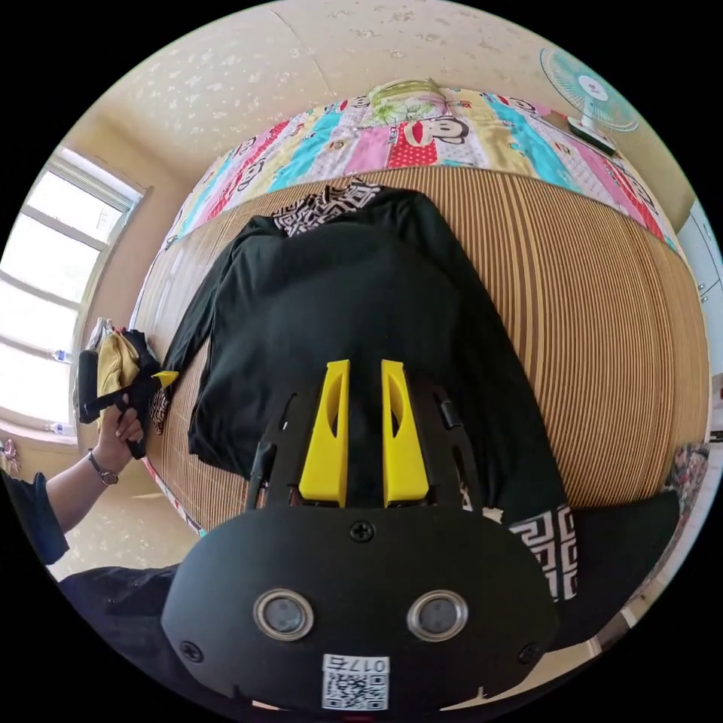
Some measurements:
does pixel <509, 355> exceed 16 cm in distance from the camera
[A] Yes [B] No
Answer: A
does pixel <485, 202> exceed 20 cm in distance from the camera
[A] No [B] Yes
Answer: B
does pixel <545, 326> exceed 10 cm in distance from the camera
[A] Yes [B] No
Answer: A
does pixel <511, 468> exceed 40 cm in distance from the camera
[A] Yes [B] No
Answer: B
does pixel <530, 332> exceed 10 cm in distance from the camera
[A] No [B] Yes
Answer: B
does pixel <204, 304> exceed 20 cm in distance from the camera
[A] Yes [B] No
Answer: A
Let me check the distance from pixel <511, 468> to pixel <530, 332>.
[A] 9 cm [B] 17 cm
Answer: B
